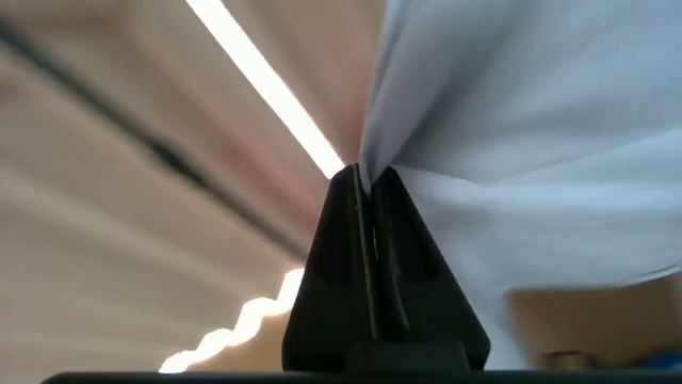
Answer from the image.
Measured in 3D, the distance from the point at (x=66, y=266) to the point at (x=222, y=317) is 50.4 centimeters.
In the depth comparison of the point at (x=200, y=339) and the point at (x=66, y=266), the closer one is the point at (x=66, y=266).
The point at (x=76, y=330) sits 86.8 centimeters from the camera.
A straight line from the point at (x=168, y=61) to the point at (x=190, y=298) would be 68.4 centimeters long.
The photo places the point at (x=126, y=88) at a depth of 52.3 centimeters.
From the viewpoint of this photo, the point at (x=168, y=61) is 55.3 centimeters away.
